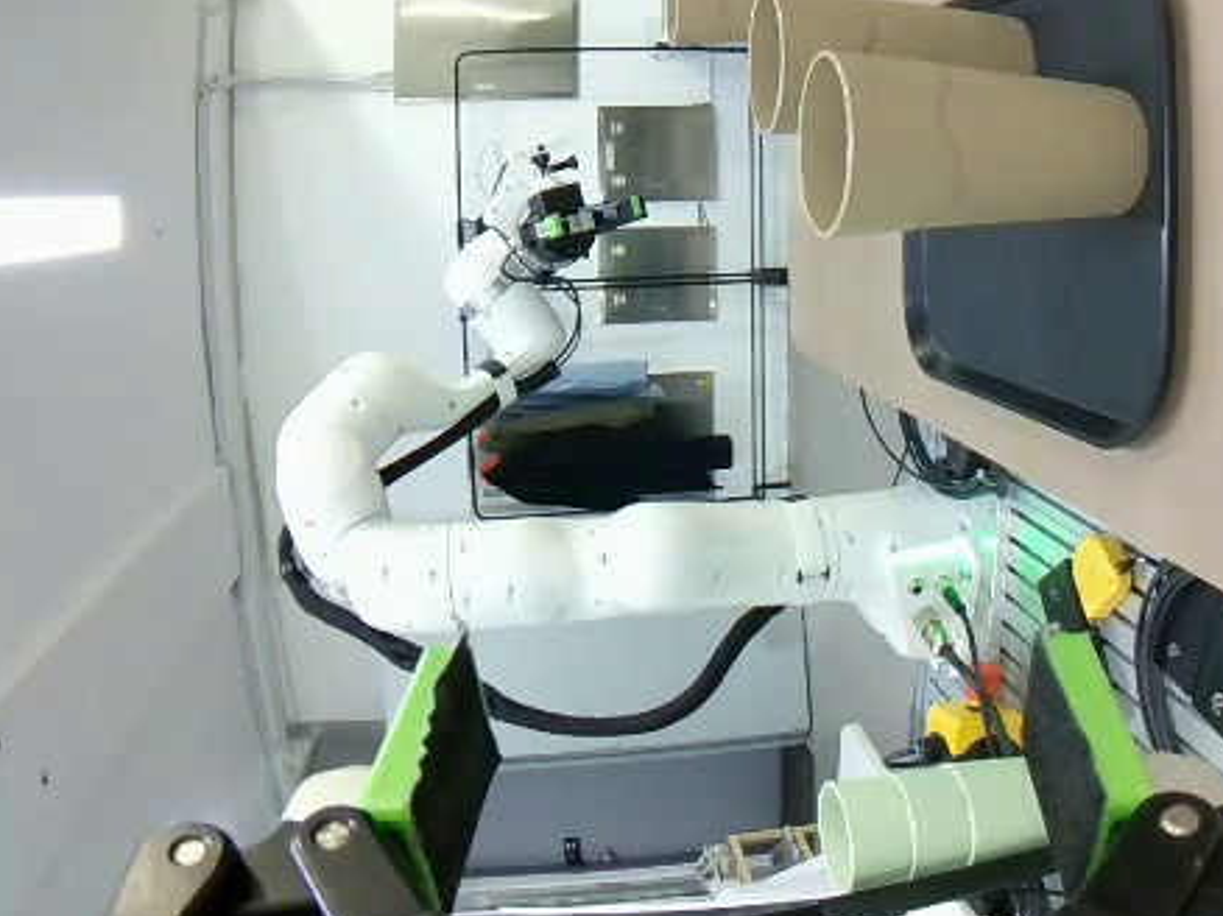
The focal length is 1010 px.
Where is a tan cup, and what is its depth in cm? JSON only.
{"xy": [911, 143], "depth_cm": 42.4}
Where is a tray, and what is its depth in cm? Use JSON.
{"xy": [1042, 316], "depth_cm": 57.7}
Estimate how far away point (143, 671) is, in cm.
290.5
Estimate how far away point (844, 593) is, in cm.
100.6
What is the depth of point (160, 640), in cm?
307.9
